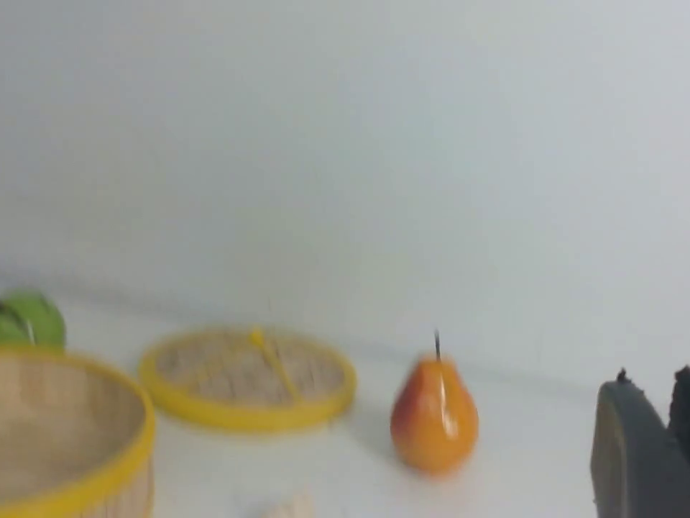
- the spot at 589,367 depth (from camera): 80.8 cm
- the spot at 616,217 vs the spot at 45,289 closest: the spot at 616,217
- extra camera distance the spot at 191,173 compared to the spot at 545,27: 11.5 cm
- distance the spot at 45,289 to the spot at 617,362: 75.6 cm
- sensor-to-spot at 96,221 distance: 87.6 cm
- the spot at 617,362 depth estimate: 80.1 cm
